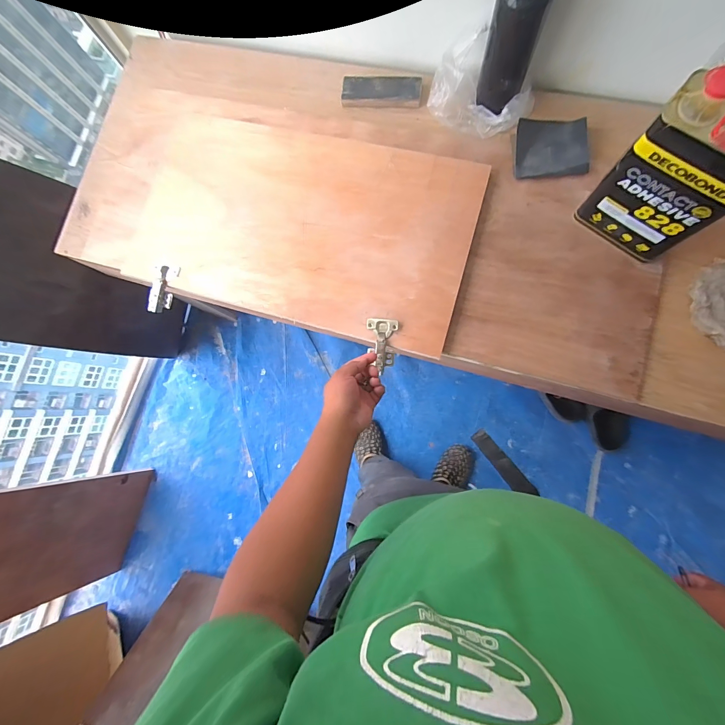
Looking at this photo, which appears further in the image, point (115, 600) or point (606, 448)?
point (115, 600)

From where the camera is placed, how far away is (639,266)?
658 millimetres

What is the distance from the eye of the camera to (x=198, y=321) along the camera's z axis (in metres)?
1.400

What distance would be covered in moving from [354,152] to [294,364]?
31.51 inches

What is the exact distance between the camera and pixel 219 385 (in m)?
1.372

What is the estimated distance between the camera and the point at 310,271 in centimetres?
71.1

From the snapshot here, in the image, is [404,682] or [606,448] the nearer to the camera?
[404,682]

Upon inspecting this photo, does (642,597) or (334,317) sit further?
(334,317)

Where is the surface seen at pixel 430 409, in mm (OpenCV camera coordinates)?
(248, 174, 1277)

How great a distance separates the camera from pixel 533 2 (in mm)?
544

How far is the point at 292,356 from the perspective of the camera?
4.450 feet

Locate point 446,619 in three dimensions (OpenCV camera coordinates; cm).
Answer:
(5.0, 15.3, 20.7)

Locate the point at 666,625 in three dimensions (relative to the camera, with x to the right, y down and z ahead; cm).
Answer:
(17.1, 14.9, 19.7)

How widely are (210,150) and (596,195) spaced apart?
0.790 meters

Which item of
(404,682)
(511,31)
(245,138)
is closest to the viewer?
(404,682)

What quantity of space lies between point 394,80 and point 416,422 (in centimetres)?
99.4

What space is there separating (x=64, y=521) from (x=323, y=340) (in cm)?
102.3

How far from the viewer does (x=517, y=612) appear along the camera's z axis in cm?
21.0

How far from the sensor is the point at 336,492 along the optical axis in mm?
440

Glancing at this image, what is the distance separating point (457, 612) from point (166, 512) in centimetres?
145.1

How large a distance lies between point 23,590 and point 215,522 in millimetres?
547

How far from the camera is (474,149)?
74.4 cm

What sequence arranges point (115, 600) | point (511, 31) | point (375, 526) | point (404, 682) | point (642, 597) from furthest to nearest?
point (115, 600) > point (511, 31) > point (375, 526) > point (642, 597) > point (404, 682)
